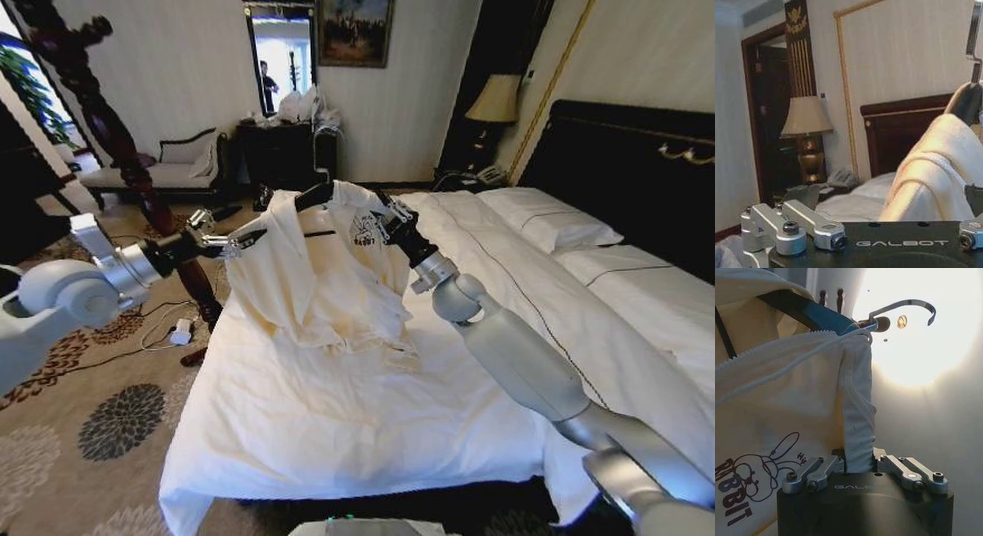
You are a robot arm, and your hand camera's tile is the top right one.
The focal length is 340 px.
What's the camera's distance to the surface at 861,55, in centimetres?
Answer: Approx. 265.3 centimetres.
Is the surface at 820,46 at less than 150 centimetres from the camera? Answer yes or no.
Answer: No.
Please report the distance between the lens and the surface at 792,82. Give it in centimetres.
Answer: Approx. 324.8 centimetres.
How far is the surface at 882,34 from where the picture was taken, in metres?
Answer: Approx. 2.490 metres.
